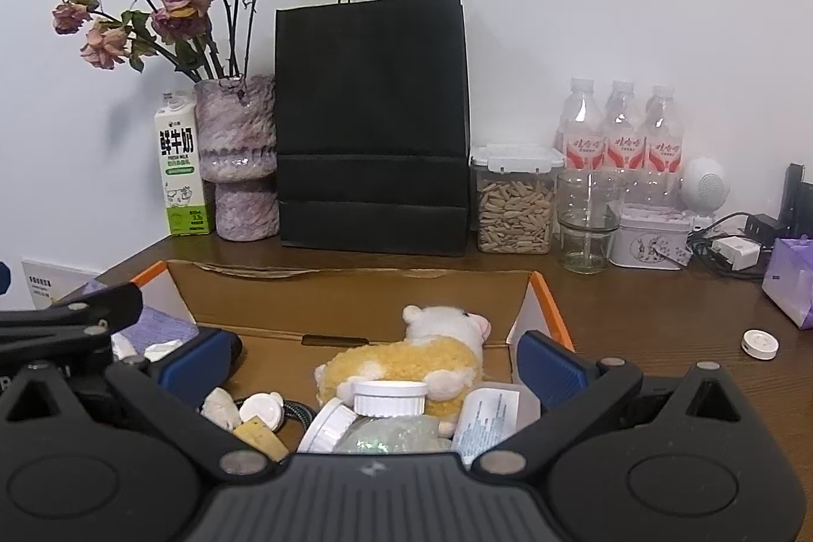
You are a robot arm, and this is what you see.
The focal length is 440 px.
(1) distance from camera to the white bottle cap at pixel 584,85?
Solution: 52.5 centimetres
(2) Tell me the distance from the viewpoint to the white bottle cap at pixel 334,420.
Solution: 21.3 centimetres
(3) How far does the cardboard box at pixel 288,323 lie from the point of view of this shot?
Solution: 38.3 centimetres
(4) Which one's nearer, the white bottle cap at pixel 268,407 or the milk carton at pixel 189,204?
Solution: The white bottle cap
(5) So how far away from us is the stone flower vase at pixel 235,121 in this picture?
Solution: 58.1 centimetres
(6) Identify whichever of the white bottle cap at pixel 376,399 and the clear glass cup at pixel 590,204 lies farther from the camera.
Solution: The clear glass cup
